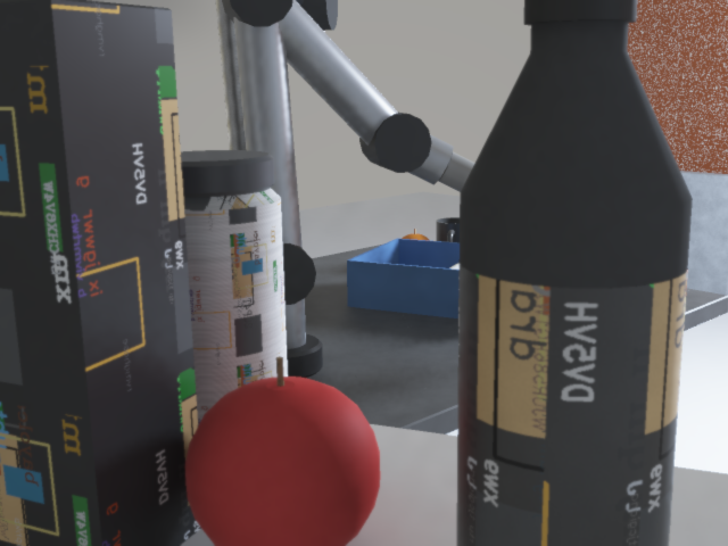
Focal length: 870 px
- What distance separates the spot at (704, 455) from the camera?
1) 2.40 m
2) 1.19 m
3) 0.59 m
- 1) 2.40 m
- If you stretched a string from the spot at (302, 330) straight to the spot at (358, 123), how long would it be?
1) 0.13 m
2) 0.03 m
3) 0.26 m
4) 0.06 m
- 3) 0.26 m
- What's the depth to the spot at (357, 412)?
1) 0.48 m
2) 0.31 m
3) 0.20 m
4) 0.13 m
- 2) 0.31 m
